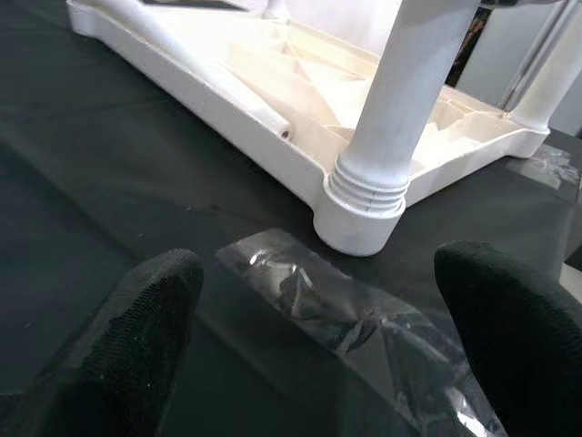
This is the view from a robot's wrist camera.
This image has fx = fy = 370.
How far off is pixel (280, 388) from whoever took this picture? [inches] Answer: 7.0
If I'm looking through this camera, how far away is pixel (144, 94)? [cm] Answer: 37.8
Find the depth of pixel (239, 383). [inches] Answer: 6.9
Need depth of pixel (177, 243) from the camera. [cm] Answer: 23.4
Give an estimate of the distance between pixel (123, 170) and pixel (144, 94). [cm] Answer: 13.6
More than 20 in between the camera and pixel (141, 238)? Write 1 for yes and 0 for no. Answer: 0
